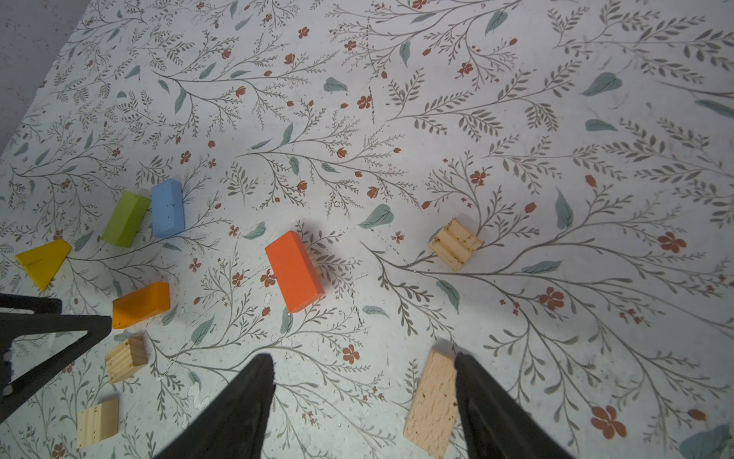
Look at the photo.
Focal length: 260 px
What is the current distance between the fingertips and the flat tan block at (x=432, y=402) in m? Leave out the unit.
0.124
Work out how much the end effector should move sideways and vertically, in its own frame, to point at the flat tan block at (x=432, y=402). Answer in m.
right by 0.050, then down by 0.102
